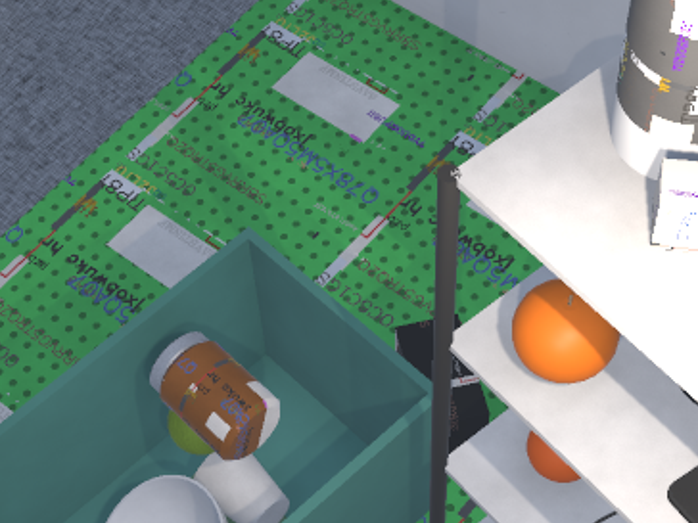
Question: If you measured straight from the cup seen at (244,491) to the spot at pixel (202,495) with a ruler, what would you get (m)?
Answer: 0.04 m

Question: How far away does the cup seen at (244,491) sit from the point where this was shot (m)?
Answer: 1.48 m

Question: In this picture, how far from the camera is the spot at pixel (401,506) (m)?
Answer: 1.46 m

